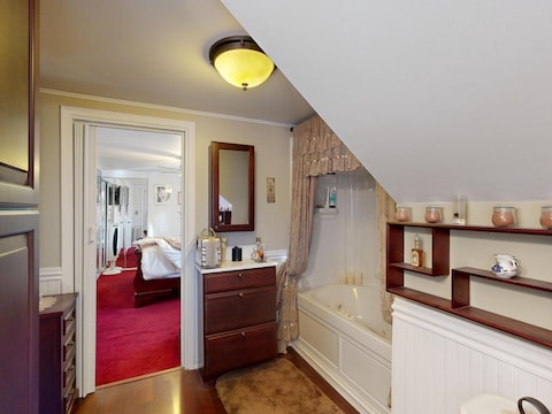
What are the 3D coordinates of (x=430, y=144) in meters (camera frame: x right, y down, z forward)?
(0.62, -0.25, 1.17)

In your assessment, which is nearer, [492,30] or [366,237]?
[492,30]

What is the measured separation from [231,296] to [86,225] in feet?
4.19

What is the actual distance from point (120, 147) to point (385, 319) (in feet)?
13.6

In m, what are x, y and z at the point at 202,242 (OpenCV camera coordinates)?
(-0.61, 0.29, 2.42)

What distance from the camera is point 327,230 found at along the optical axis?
3.26 metres

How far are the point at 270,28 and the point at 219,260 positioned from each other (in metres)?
1.82

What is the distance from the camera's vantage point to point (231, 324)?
238cm

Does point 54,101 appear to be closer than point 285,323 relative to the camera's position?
Yes

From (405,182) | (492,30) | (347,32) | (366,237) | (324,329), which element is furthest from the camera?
(366,237)

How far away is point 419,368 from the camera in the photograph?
57.2 inches

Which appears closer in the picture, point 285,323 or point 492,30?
point 492,30

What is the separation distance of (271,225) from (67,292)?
1790 millimetres

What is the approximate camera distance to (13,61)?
76 cm

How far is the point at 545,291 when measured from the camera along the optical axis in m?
1.04

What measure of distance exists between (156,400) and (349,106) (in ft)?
7.90

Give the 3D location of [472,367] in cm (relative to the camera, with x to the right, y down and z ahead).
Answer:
(83, 68, 124)

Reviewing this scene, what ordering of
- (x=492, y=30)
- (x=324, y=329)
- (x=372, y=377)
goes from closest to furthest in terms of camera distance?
(x=492, y=30), (x=372, y=377), (x=324, y=329)

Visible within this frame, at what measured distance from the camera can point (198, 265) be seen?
8.33 feet

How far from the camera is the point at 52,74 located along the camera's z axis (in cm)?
194

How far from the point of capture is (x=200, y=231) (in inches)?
105

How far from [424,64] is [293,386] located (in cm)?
237

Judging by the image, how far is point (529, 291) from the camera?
3.68 feet
